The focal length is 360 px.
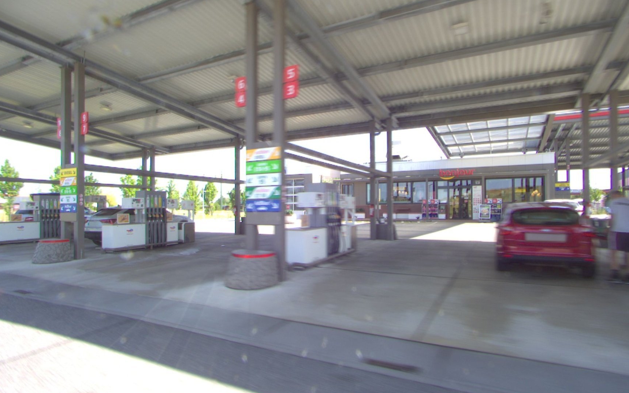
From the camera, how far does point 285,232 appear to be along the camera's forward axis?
7166mm

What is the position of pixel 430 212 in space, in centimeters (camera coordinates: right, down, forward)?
(870, 114, 2710)

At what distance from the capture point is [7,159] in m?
31.5

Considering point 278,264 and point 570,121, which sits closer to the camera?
point 278,264

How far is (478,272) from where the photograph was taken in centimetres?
788

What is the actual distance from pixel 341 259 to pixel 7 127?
20.3 meters

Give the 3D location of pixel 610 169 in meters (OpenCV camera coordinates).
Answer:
(9.13, -0.79, 11.28)

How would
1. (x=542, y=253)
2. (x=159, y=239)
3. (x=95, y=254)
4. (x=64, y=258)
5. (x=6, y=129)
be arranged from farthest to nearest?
(x=6, y=129), (x=159, y=239), (x=95, y=254), (x=64, y=258), (x=542, y=253)

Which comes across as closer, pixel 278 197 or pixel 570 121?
pixel 278 197

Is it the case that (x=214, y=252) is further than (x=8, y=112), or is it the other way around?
(x=8, y=112)

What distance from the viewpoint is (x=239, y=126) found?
17438mm

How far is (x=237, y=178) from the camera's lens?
700 inches

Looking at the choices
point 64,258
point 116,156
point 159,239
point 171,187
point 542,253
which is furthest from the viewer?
point 171,187

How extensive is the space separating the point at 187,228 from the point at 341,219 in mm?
7235

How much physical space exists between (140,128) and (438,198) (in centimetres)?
2073

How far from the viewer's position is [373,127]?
14691 millimetres

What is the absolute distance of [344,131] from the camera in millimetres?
16676

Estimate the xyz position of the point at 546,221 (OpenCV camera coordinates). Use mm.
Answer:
(4672, 494, 7337)

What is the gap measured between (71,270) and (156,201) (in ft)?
15.2

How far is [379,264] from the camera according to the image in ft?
30.2

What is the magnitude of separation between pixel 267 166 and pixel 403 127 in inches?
381

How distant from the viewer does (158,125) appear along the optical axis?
17.8m

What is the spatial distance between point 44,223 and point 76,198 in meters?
7.63
